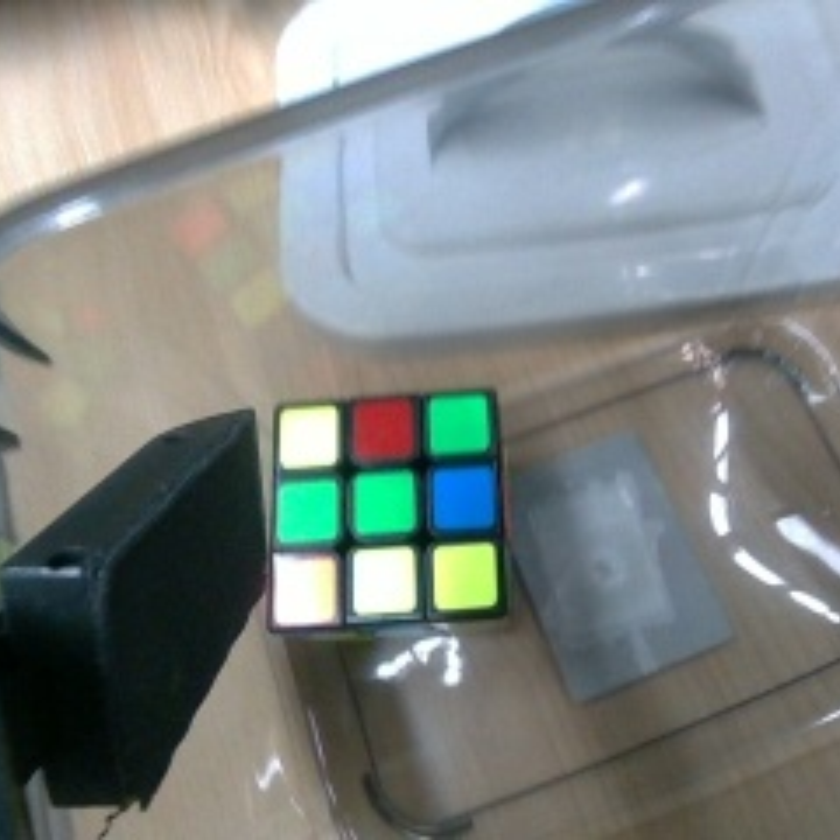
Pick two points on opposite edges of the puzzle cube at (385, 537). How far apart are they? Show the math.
True span ≈ 5.6 cm
Endpoints: (379, 396), (390, 626)
Span in the image = √((390 − 379)² + (626 − 396)²) = 230 px
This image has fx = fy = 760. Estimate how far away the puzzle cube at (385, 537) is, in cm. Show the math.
Depth = focal length × true span / span in the image = 760 × 5.6 / 230 = 18.5 cm
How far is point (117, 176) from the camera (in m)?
0.138
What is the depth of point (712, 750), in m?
0.212
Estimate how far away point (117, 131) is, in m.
0.313
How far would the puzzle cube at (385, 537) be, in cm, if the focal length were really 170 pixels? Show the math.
Depth = focal length × true span / span in the image = 170 × 5.6 / 230 = 4.1 cm
